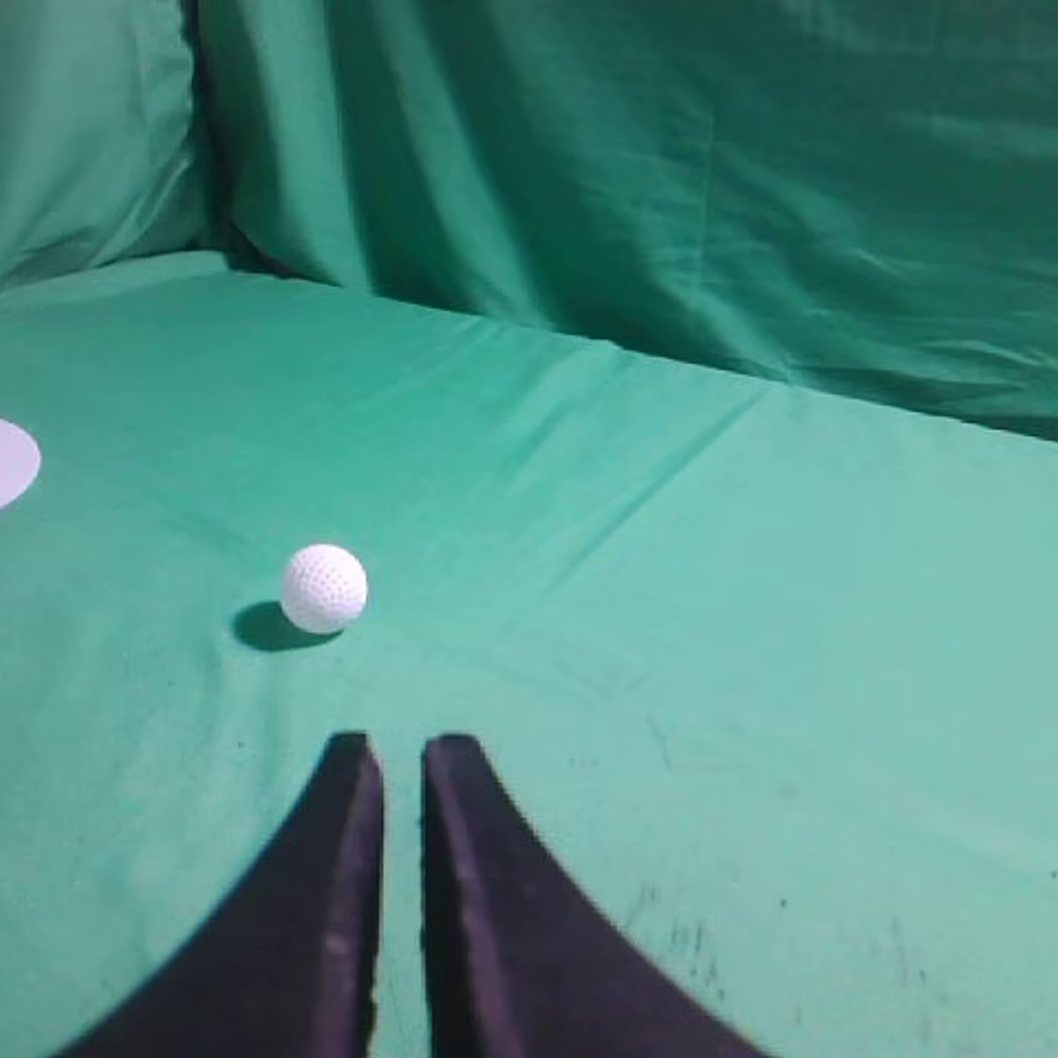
- To push the white dimpled ball aside, should the gripper travel along the left or right part of the frame?
- Left
- If someone accidentally deleted half the image and the white dimpled ball vanished, which half went, left or right?
- Left
